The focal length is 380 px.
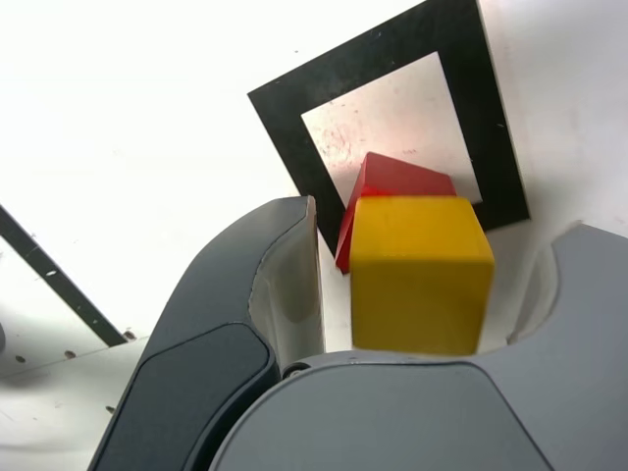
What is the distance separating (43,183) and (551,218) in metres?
0.266

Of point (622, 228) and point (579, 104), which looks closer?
point (579, 104)

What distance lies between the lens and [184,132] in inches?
7.26

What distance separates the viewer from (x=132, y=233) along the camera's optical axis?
8.71 inches

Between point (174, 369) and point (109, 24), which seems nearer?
point (174, 369)

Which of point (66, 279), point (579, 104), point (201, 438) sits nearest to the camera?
point (201, 438)

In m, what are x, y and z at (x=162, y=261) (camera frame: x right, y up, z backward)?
(-0.089, -0.015, -0.229)

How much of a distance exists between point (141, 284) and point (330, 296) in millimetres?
120

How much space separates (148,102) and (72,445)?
1.198 feet

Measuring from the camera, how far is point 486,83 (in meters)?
0.154

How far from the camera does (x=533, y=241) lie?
186 mm

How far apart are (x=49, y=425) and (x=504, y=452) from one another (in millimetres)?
436

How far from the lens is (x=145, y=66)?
0.171m

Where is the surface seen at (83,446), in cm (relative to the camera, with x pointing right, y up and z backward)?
(-22.0, -20.5, -36.8)

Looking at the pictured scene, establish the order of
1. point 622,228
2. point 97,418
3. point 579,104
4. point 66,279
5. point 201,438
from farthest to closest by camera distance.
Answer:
point 97,418 → point 66,279 → point 622,228 → point 579,104 → point 201,438

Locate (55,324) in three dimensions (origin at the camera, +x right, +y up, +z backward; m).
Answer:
(-0.186, -0.064, -0.276)

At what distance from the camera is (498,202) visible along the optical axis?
17.8cm

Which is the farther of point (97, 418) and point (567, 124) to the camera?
point (97, 418)

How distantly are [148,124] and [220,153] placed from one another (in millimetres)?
37

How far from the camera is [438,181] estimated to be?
16.6 cm

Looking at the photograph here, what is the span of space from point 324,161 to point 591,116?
111 millimetres

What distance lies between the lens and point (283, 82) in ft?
0.543

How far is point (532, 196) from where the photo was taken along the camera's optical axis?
174mm
